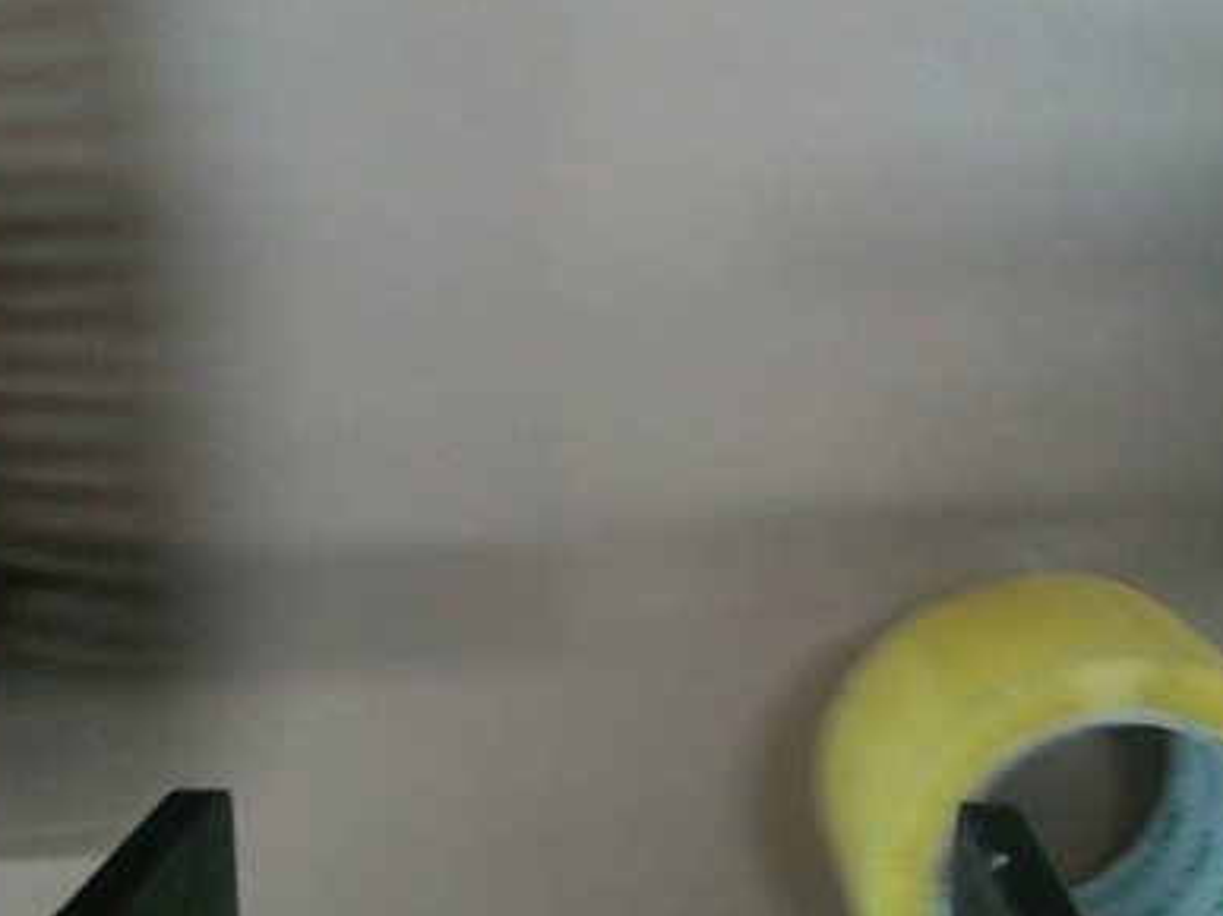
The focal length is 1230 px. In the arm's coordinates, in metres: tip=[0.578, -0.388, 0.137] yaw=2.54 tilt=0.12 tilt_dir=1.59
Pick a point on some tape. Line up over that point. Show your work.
Tape: at (1082, 807)
Spot straight below the gripper: (592, 565)
Offset right in the image: about 0.123 m
Offset up in the image: about -0.071 m
Image right, in the arm's axes = (cos(yaw), sin(yaw)) = (cos(2.54), sin(2.54)) = (-0.824, 0.566)
Image up, in the arm's axes = (-sin(yaw), cos(yaw)) = (-0.566, -0.824)
Move = offset right * image right + offset up * image up = 0.123 * (-0.824, 0.566) + (-0.071) * (-0.566, -0.824) = (-0.061, 0.128) m
Target = tip + move = (0.578, -0.388) + (-0.061, 0.128) = (0.517, -0.260) m
Length of the move = sqrt((-0.061)^2 + 0.128^2) = 0.142 m
Lined up to begin with (within 0.02 m)? 0.142 >= 0.02, so no
